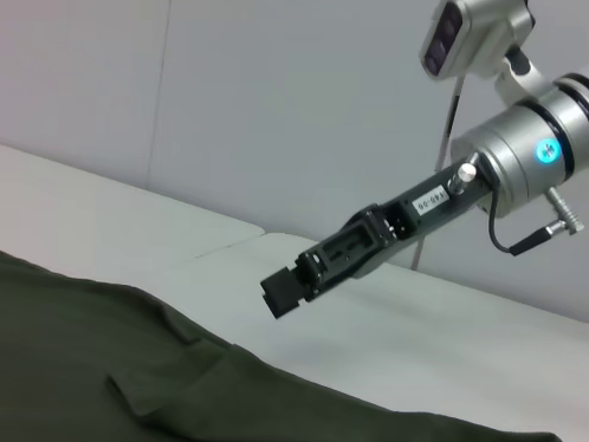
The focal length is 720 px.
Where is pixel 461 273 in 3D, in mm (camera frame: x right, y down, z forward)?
(192, 61, 832)

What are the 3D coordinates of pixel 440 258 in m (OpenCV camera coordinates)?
(0.169, 0.043, 0.839)

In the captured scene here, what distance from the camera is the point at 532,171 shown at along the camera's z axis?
1.598 ft

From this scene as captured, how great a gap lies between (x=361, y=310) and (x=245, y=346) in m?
0.17

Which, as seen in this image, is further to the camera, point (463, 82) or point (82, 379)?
point (463, 82)

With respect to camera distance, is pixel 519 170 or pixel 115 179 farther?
pixel 115 179

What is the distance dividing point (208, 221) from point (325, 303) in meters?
0.26

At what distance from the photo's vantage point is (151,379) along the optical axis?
0.46 m

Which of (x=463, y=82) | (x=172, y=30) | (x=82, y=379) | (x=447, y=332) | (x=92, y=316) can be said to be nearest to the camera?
(x=82, y=379)

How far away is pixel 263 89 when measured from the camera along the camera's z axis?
89.4 cm

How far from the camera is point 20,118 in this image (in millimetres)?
1056

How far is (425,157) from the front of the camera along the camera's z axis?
824 millimetres

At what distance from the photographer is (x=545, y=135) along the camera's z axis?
0.49 metres

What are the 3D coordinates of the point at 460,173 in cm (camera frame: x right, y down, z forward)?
(11.1, -3.2, 48.5)

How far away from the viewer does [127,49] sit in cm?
96.7

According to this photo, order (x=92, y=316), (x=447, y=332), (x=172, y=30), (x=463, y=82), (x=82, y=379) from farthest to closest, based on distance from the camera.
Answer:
(x=172, y=30)
(x=463, y=82)
(x=447, y=332)
(x=92, y=316)
(x=82, y=379)

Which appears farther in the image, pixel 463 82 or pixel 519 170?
pixel 463 82

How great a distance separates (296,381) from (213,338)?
0.07m

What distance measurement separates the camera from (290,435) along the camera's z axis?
1.402 ft

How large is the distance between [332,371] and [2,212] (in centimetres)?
42.3

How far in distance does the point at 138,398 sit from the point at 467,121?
1.666ft

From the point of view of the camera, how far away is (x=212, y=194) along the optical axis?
95.2 cm

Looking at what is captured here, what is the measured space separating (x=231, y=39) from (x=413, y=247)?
1.120 feet
